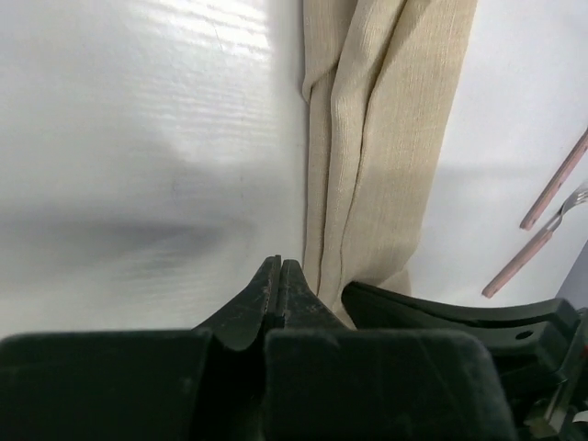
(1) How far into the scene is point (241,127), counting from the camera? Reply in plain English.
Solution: From where the picture was taken, point (241,127) is about 0.152 meters away.
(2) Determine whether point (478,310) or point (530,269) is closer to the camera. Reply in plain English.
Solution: In the depth comparison of point (478,310) and point (530,269), the closer one is point (478,310).
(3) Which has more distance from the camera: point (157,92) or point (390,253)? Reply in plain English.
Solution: In terms of distance to the camera, between point (390,253) and point (157,92) the larger belongs to point (390,253).
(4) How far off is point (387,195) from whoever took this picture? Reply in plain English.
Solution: In this image, the depth of point (387,195) is roughly 0.204 meters.
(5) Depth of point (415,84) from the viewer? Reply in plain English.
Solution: By my estimate, point (415,84) is 0.173 meters from the camera.
